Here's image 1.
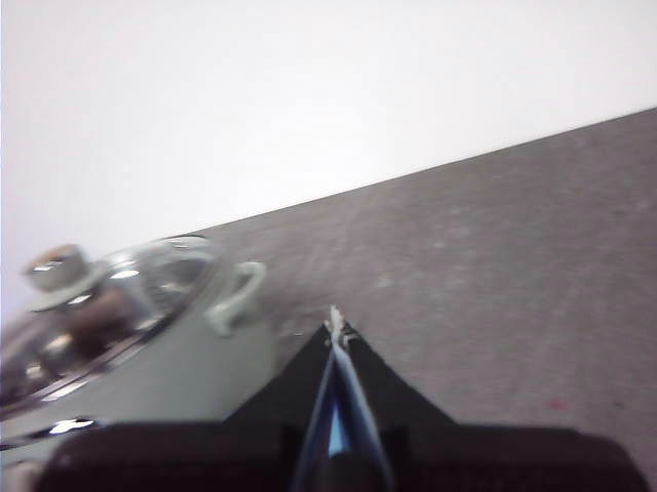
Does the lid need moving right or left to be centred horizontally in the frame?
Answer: right
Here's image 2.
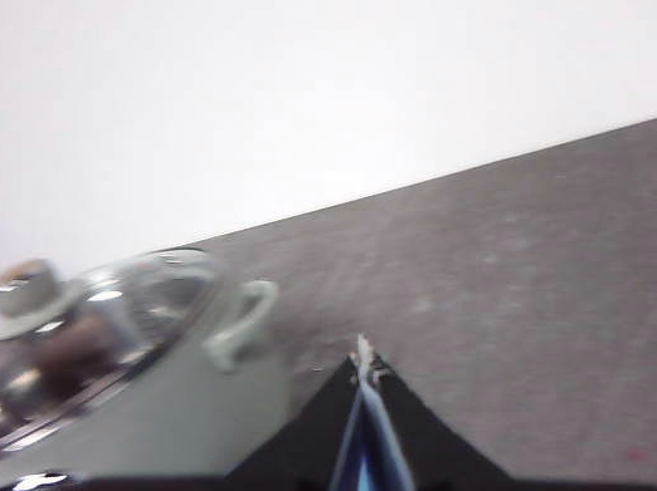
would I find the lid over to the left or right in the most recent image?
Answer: left
